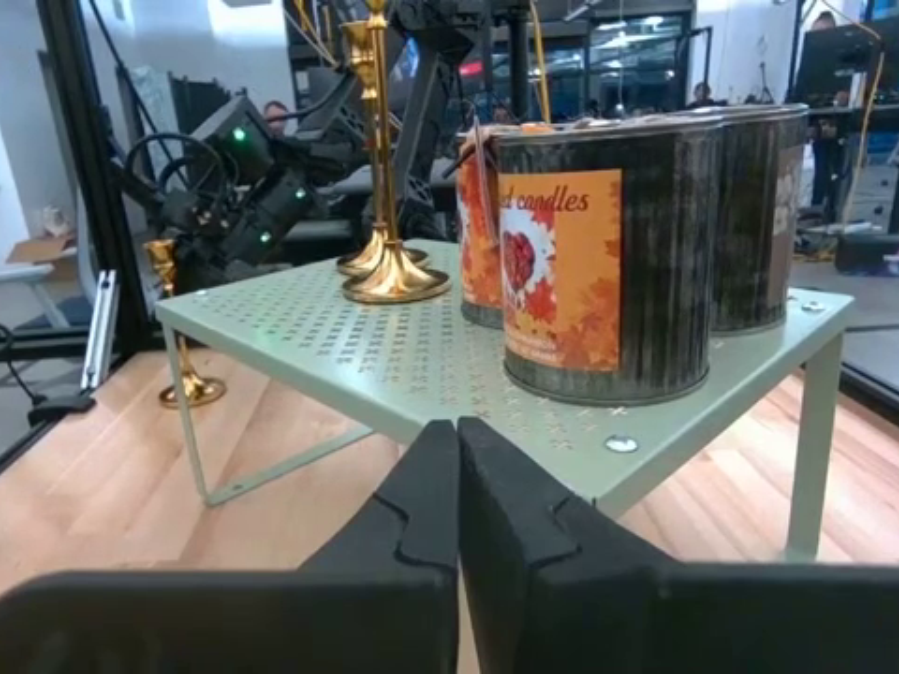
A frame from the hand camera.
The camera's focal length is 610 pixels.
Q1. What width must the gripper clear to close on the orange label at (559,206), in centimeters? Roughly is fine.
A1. Around 4 cm

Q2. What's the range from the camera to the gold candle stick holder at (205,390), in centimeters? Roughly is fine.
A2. Around 63 cm

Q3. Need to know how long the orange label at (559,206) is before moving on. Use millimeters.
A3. Around 58 mm

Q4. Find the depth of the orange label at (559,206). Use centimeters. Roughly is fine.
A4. Around 17 cm

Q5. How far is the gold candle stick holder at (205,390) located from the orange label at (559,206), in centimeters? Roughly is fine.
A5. Around 53 cm

